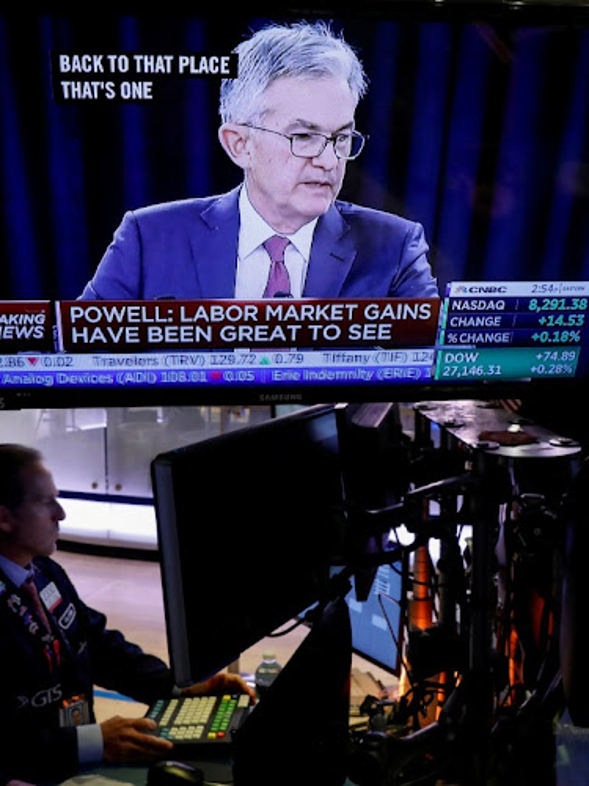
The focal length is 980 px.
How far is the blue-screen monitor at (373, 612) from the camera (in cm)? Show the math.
Edges: (397, 561), (391, 674)
True span ≈ 29.1 cm
Span in pixels = √((397 − 391)² + (674 − 561)²) = 113 px
Depth = focal length × true span ÷ span in pixels = 980 × 29.1 ÷ 113 = 252.4 cm
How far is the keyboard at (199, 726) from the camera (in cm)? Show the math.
Edges: (146, 715), (249, 712)
True span ≈ 25.5 cm
Span in pixels = √((249 − 146)² + (715 − 712)²) = 103 px
Depth = focal length × true span ÷ span in pixels = 980 × 25.5 ÷ 103 = 242.6 cm
